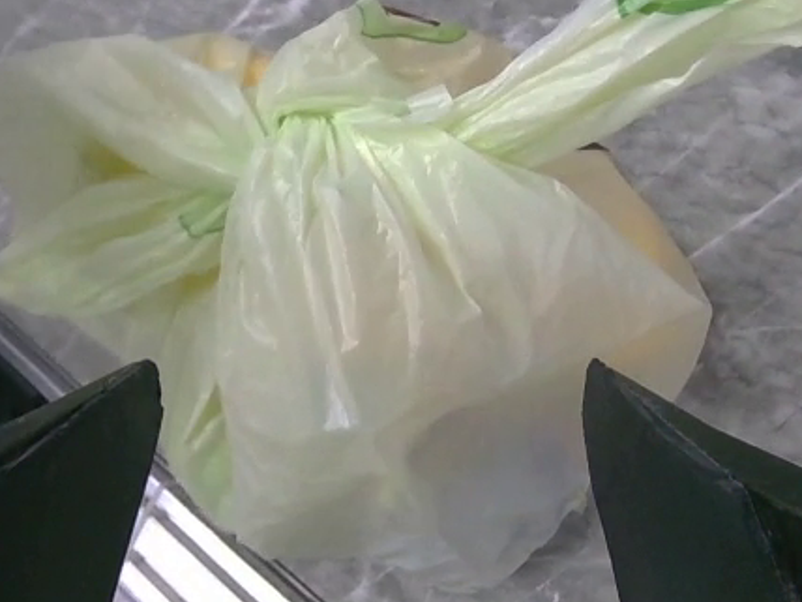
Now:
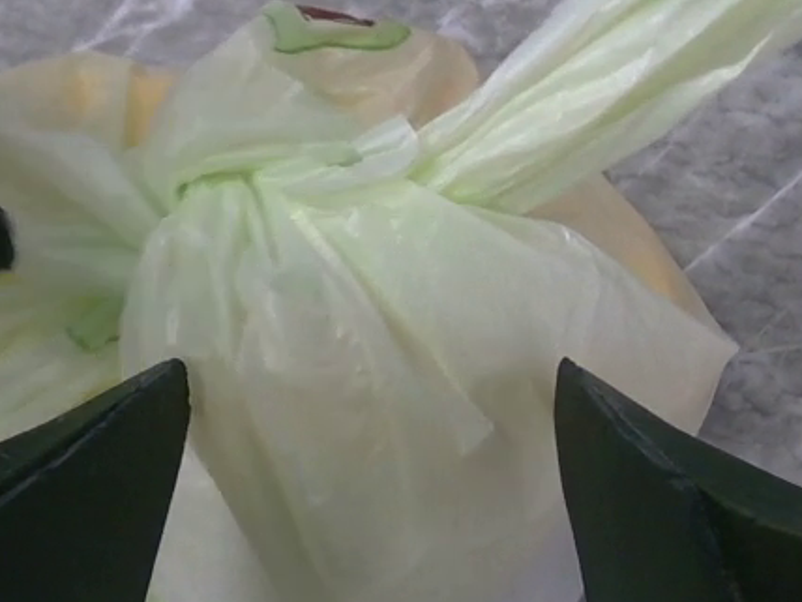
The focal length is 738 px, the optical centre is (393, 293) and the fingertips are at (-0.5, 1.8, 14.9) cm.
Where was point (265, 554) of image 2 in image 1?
[307, 390]
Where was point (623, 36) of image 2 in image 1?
[602, 47]
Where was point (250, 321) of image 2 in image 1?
[318, 215]
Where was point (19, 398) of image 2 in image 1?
[134, 270]
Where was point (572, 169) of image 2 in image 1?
[564, 139]
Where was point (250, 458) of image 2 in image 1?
[302, 317]
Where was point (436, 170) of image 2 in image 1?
[463, 126]
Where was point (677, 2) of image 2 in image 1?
[641, 27]
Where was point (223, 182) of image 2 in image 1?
[311, 118]
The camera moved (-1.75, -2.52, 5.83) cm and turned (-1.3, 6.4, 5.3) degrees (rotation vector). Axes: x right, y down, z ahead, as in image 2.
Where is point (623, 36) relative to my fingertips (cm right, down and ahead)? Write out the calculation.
Same point in image 1: (602, 47)
Lens distortion: small
Corrected for the turn = (602, 47) rotated by (1.3, -6.4, -5.3) degrees = (493, 20)
Disparity in x = 493 - 623 = -130 px
Pixels from centre = 493 - 393 = 100 px
Depth = (focal length × move right - pixels from centre × move ahead) / disparity = (738 × (-1.75) - 100 × 5.83) / (-130) = (-1291.5 - 583) / (-130) = -1874.5 / (-130) = 14.4 cm
Right of the camera = (x - centre x) × depth / focal length = (623 - 393) × 14.4 / 738 = 4.5 cm
Down from the camera = (y - centre y) × depth / focal length = (36 - 293) × 14.4 / 738 = -5.0 cm
Offset = (right, down, depth) - fingertips = (4.5, -5.0, 14.4) - (-0.5, 1.8, 14.9) = (5.0, -6.8, -0.5) cm
Would closing now pinch that exact spot? no
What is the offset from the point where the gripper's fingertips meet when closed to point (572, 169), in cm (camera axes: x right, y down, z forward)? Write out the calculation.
Same point in image 1: (564, 139)
Lens distortion: small
Corrected for the turn = (564, 139) rotated by (1.3, -6.4, -5.3) degrees = (464, 113)
Disparity in x = 464 - 572 = -108 px
Pixels from centre = 464 - 393 = 71 px
Depth = (focal length × move right - pixels from centre × move ahead) / disparity = (738 × (-1.75) - 71 × 5.83) / (-108) = (-1291.5 - 413.93) / (-108) = -1705.43 / (-108) = 15.8 cm
Right of the camera = (x - centre x) × depth / focal length = (572 - 393) × 15.8 / 738 = 3.8 cm
Down from the camera = (y - centre y) × depth / focal length = (169 - 293) × 15.8 / 738 = -2.7 cm
Offset = (right, down, depth) - fingertips = (3.8, -2.7, 15.8) - (-0.5, 1.8, 14.9) = (4.3, -4.5, 0.9) cm
Would closing now pinch that exact spot? no
